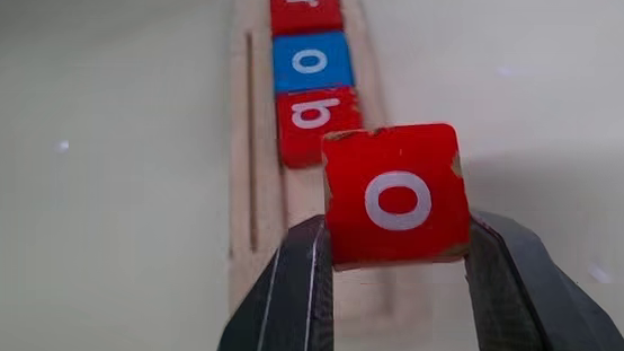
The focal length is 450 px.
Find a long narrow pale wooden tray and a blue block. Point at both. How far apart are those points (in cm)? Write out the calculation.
Long narrow pale wooden tray: pixel (274, 198), depth ≈ 15.6 cm
Blue block: pixel (309, 62), depth ≈ 18.3 cm
Difference in the image plane ≈ 5.6 cm
Depth difference = 18.3 - 15.6 = 2.7 cm
Distance = √(difference in the image plane² + depth difference²) = √(5.6² + 2.7²) = 6.2 cm
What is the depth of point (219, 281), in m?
0.139
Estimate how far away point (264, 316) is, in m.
0.065
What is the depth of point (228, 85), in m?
0.177
